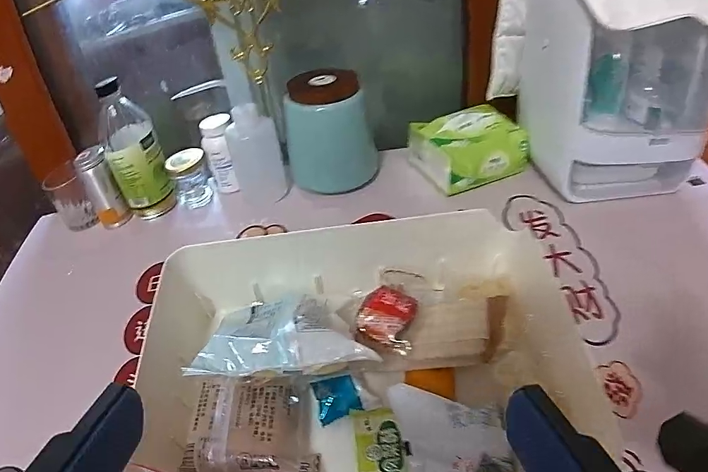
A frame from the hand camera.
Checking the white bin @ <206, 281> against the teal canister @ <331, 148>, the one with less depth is the white bin.
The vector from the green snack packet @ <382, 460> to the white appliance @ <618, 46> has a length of 465 mm.
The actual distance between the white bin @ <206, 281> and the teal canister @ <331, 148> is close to 218 mm.
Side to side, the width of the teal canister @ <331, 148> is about 100 mm.
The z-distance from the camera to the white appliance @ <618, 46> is 337 mm.
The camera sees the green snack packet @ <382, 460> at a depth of 289 mm.
